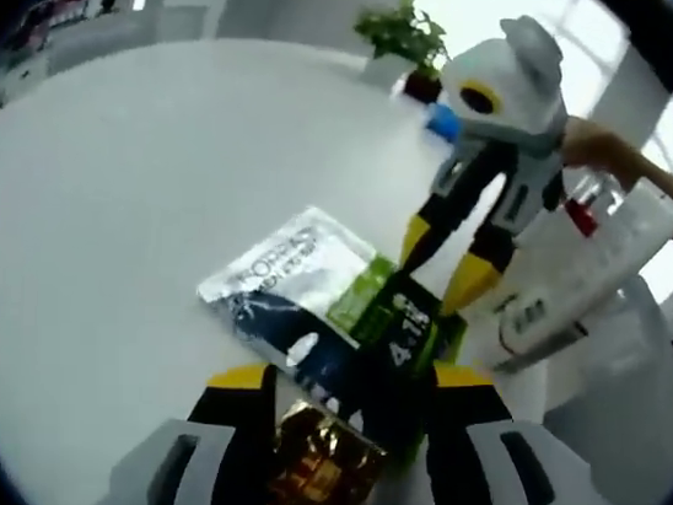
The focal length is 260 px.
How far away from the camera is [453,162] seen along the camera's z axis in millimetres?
174

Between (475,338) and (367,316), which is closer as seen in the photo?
(367,316)

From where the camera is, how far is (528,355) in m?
0.151

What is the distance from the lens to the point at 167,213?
0.154m

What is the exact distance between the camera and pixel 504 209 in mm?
136

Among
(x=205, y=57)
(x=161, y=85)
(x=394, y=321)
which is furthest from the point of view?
(x=205, y=57)

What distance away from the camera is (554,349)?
0.444 feet

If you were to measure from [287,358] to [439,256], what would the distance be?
17.2 centimetres

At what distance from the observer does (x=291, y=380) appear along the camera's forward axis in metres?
0.121

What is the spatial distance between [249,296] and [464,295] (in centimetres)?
12.8

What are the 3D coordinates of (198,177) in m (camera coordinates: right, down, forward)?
(-0.113, -0.061, 0.185)

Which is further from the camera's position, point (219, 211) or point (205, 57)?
point (205, 57)

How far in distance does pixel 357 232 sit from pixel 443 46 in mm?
920

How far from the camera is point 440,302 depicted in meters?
0.190

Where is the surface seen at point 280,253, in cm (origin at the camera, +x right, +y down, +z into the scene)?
(-3.7, 0.1, 16.9)

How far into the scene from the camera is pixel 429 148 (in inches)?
17.46

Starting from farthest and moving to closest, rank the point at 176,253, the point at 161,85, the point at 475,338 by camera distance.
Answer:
the point at 161,85 → the point at 475,338 → the point at 176,253

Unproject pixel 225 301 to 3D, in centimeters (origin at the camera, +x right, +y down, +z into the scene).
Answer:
(-6.2, 2.7, 13.4)

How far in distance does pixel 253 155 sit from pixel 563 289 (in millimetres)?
271

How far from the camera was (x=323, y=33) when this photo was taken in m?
1.763

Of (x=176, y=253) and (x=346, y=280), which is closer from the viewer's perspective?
(x=176, y=253)

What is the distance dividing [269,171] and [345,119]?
21.8 cm

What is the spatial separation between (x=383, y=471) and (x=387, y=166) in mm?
311
